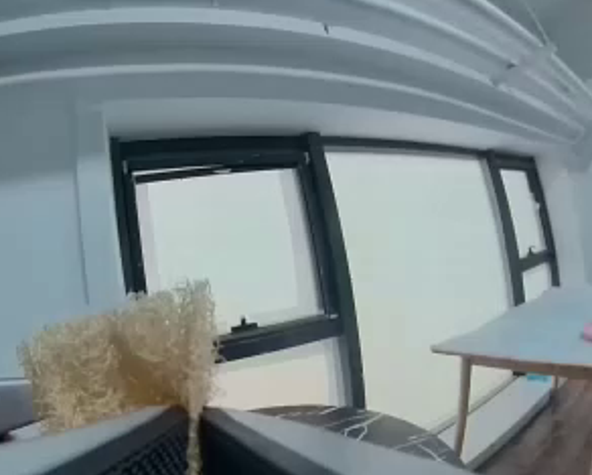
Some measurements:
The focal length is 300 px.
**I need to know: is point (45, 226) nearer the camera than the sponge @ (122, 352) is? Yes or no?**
no

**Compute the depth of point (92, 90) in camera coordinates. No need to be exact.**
79 centimeters

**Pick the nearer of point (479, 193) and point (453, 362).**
point (453, 362)

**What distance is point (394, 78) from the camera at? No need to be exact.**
152 centimeters

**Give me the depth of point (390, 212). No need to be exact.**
176 centimeters

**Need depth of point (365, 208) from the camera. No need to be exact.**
168 centimeters

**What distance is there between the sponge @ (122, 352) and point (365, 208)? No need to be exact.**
166 centimeters

